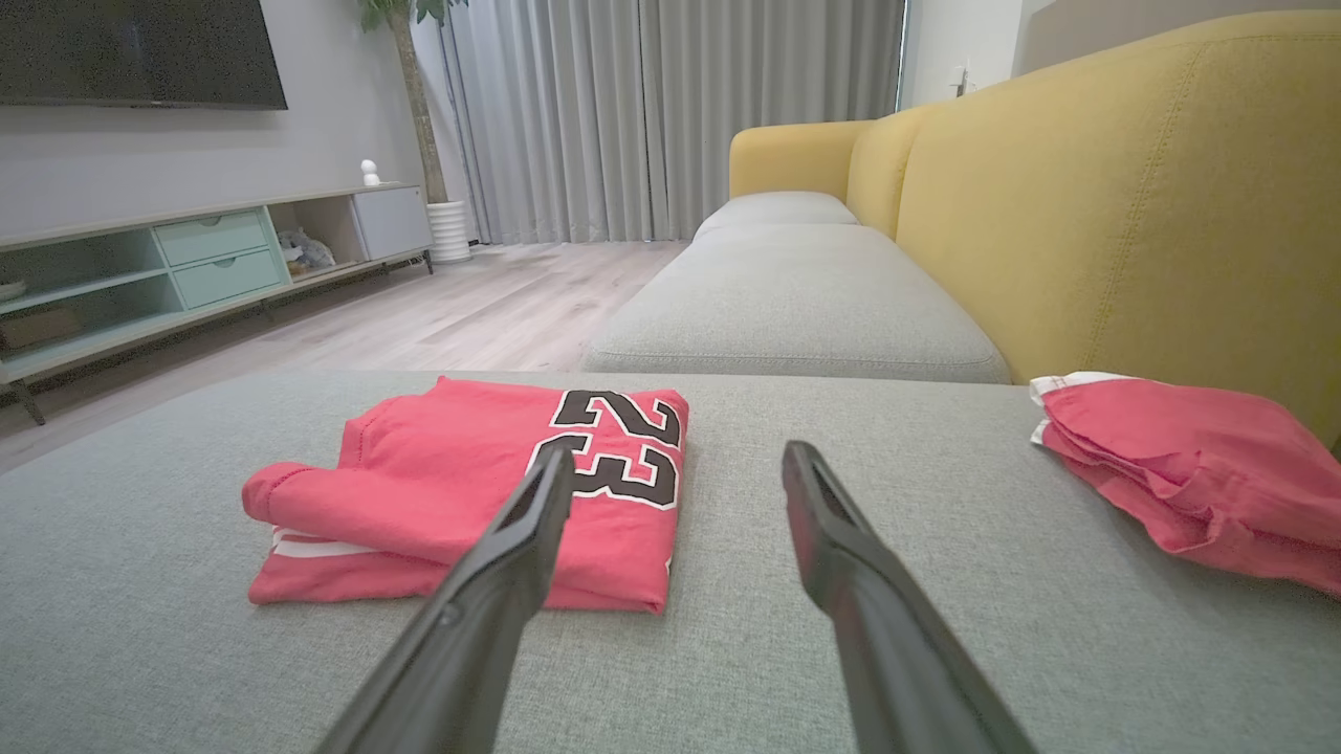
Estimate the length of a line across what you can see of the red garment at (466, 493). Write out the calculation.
Real span ~ 21.5 cm
Endpoints: (244, 488), (678, 498)
Span in the image = sqrt((678 - 244)**2 + (498 - 488)**2) = 434 px
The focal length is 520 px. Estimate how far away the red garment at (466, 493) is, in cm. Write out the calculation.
Depth = focal length * real span / span in the image = 520 * 21.5 / 434 = 25.8 cm
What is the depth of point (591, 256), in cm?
327.4
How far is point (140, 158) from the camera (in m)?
1.805
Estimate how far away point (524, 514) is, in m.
0.088
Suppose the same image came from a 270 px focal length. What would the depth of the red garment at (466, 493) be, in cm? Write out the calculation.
Depth = focal length * real span / span in the image = 270 * 21.5 / 434 = 13.4 cm
